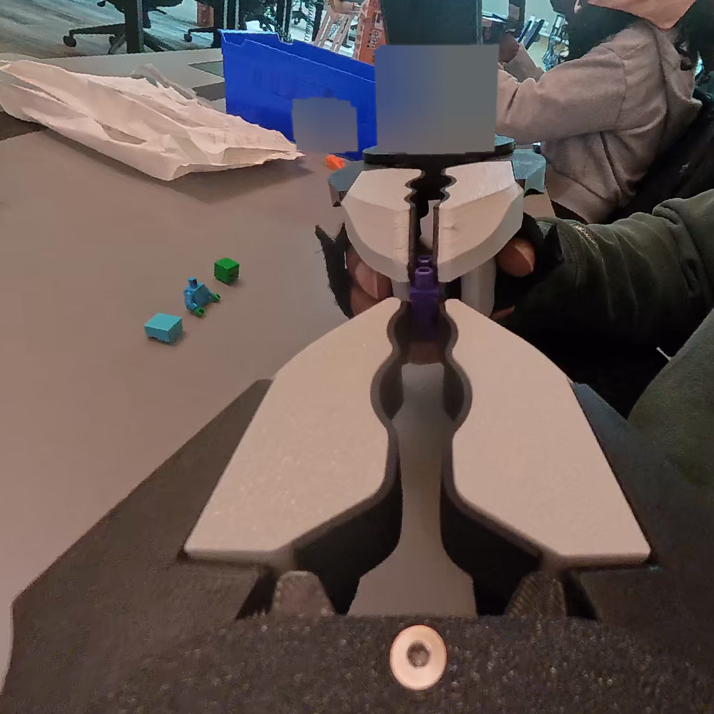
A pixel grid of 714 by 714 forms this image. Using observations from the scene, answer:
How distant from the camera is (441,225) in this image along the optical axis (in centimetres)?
12.7

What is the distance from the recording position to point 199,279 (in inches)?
13.63

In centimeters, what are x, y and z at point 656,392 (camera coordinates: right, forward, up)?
(17.5, 24.6, -2.0)

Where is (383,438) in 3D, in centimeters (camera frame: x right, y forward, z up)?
(0.6, 8.2, -1.4)

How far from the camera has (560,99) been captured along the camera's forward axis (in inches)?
31.50

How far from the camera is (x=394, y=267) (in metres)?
0.129

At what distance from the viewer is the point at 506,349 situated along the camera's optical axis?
0.101m

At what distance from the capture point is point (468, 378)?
94 mm

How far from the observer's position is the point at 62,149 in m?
0.460

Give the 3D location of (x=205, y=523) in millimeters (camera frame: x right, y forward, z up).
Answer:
(-20, 71, -23)

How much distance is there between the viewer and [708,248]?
319mm

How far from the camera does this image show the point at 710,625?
0.169 ft
